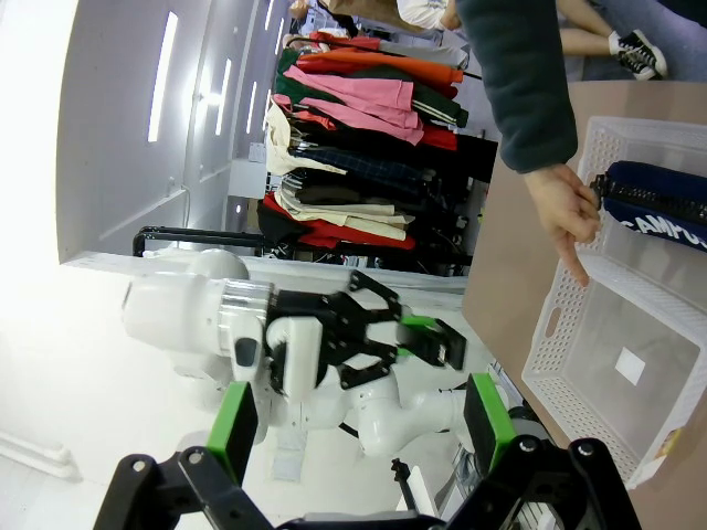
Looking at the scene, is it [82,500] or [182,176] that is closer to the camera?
[82,500]

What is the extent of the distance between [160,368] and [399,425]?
1.591 metres

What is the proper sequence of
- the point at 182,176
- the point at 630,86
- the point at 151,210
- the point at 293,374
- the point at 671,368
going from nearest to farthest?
the point at 293,374 < the point at 671,368 < the point at 630,86 < the point at 151,210 < the point at 182,176

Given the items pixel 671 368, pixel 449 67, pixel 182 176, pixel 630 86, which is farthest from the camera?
pixel 182 176

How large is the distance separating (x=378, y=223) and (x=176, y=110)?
2.414 meters

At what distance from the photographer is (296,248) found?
222.3 cm

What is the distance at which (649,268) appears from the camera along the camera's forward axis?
43.5cm

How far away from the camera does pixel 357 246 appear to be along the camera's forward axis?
89.12 inches

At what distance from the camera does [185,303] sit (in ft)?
1.317

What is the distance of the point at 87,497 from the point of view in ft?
7.088

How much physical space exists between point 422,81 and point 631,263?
1.446 meters

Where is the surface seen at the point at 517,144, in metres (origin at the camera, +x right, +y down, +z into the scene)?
(0.165, -0.134, 0.379)

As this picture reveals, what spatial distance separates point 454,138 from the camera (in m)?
1.749

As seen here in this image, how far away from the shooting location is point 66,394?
197.7 cm

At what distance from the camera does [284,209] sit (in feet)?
6.643

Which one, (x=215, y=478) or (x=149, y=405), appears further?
(x=149, y=405)

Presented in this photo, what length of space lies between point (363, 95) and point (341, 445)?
1827 millimetres

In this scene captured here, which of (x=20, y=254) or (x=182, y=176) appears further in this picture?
(x=182, y=176)

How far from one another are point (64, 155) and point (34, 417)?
184.0cm

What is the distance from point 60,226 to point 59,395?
3.638 feet

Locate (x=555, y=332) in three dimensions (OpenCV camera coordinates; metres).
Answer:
(0.310, 0.094, 0.575)

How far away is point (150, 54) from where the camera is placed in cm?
236.5

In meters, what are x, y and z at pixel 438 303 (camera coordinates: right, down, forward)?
(0.406, 0.154, 2.008)
